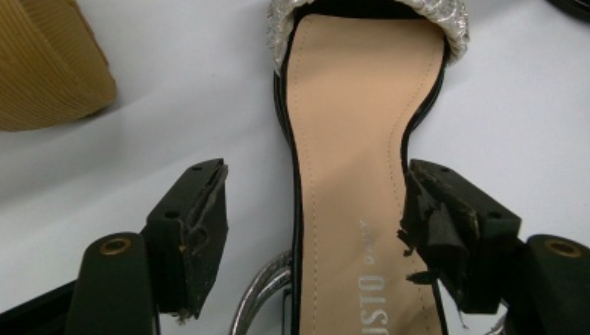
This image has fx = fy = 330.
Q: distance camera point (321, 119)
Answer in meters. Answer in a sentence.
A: In camera coordinates, point (321, 119) has a depth of 0.147 meters.
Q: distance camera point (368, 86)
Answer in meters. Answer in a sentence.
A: In camera coordinates, point (368, 86) has a depth of 0.158 meters.
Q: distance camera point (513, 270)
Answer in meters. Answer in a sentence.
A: In camera coordinates, point (513, 270) has a depth of 0.068 meters.
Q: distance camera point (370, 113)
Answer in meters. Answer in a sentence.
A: In camera coordinates, point (370, 113) has a depth of 0.152 meters.
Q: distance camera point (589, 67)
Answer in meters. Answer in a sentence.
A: In camera coordinates, point (589, 67) has a depth of 0.196 meters.
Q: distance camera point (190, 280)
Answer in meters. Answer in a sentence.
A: In camera coordinates, point (190, 280) has a depth of 0.070 meters.
